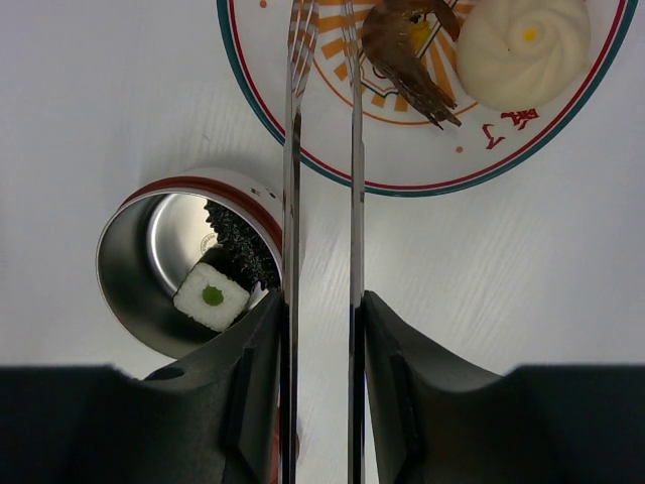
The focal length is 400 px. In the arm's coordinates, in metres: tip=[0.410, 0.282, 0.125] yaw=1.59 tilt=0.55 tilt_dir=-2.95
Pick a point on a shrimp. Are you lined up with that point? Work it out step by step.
Shrimp: at (388, 49)
Spot straight below the gripper: (341, 219)
Gap right in the image ~ 0.025 m
Gap up in the image ~ 0.097 m
Image right, in the arm's axes = (cos(yaw), sin(yaw)) = (cos(1.59), sin(1.59)) = (-0.019, 1.000)
Image up, in the arm's axes = (-sin(yaw), cos(yaw)) = (-1.000, -0.019)
Move = gap right * image right + gap up * image up = 0.025 * (-0.019, 1.000) + 0.097 * (-1.000, -0.019) = (-0.097, 0.023) m
Target = tip + move = (0.410, 0.282) + (-0.097, 0.023) = (0.313, 0.305) m
Length of the move = sqrt((-0.097)**2 + 0.023**2) = 0.100 m
Lined up (within 0.02 m)? 0.100 >= 0.02, so no
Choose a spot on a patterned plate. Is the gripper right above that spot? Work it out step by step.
Patterned plate: at (413, 158)
Spot straight below the gripper: (341, 219)
Gap right in the image ~ 0.042 m
Gap up in the image ~ 0.040 m
Image right, in the arm's axes = (cos(yaw), sin(yaw)) = (cos(1.59), sin(1.59)) = (-0.019, 1.000)
Image up, in the arm's axes = (-sin(yaw), cos(yaw)) = (-1.000, -0.019)
Move = gap right * image right + gap up * image up = 0.042 * (-0.019, 1.000) + 0.040 * (-1.000, -0.019) = (-0.041, 0.041) m
Target = tip + move = (0.410, 0.282) + (-0.041, 0.041) = (0.369, 0.323) m
Length of the move = sqrt((-0.041)**2 + 0.041**2) = 0.058 m
Lined up (within 0.02 m)? 0.058 >= 0.02, so no
